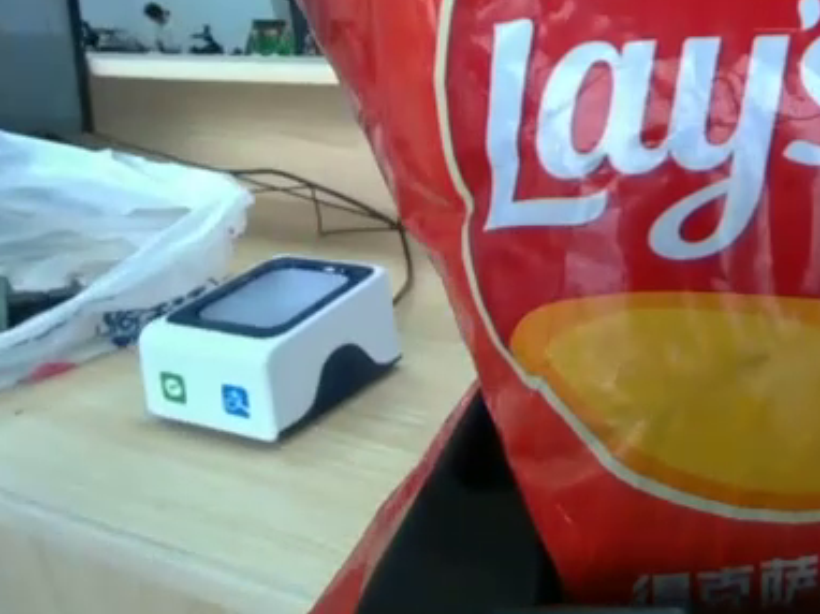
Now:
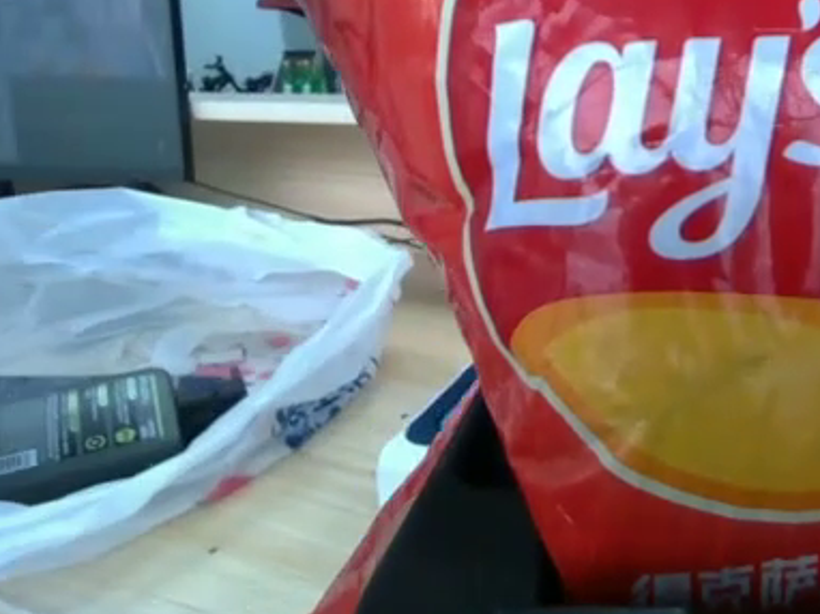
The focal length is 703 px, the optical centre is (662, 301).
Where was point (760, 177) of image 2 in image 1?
moved
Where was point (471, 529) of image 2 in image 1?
on the gripper
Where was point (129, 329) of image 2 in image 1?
[8, 258]
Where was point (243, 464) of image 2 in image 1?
[65, 355]
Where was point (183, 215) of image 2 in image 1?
[53, 156]
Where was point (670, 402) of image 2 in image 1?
moved
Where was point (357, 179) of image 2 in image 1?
[260, 135]
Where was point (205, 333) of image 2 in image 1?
[79, 262]
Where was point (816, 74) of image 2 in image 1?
moved
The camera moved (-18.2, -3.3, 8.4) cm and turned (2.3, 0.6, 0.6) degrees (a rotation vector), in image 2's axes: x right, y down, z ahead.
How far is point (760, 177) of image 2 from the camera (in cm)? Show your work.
Match in image 1: it moved, so can't triangulate
Depth by eye ≈ 6.1 cm
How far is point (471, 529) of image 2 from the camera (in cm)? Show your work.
Match in image 1: it moves with the camera, so can't triangulate
Depth by eye ≈ 7.7 cm
